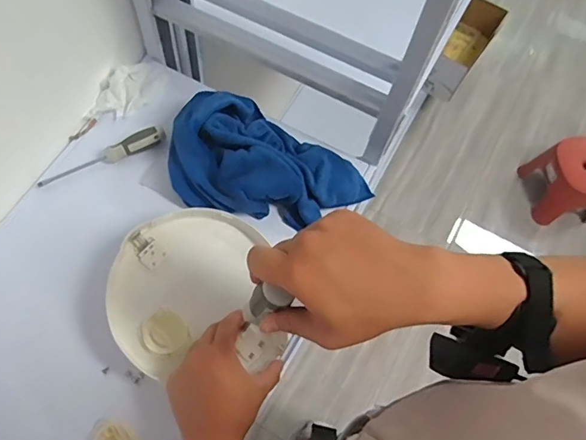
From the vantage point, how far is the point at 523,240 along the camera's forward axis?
6.250 ft

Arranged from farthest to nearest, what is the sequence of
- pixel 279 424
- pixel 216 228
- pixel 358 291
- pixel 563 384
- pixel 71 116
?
pixel 279 424 → pixel 71 116 → pixel 216 228 → pixel 358 291 → pixel 563 384

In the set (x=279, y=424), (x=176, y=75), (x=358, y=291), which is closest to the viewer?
(x=358, y=291)

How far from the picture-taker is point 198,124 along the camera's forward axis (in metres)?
0.619

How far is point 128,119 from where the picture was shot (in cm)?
69.7

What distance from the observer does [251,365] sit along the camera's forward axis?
555mm

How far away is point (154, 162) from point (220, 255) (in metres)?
0.181

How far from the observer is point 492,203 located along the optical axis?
1.945 m

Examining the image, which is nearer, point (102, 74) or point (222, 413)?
point (222, 413)

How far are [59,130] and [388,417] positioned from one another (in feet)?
1.938

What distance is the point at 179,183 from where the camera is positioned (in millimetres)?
627

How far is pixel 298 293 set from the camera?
34.3cm

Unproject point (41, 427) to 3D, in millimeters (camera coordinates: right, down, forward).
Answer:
(-347, 285, 622)

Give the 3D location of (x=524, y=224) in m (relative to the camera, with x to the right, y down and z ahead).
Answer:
(0.892, 0.021, 1.949)

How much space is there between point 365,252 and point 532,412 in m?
0.134

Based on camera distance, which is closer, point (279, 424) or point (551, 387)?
point (551, 387)

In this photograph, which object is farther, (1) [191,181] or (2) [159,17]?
(2) [159,17]

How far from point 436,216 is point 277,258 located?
1.489 metres

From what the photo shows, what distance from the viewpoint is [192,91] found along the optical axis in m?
0.755

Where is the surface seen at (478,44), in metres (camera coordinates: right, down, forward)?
(0.702, -0.668, 1.915)

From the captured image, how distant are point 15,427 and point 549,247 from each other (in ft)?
6.077

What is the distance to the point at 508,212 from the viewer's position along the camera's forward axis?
6.355 feet

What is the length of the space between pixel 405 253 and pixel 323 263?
61 mm
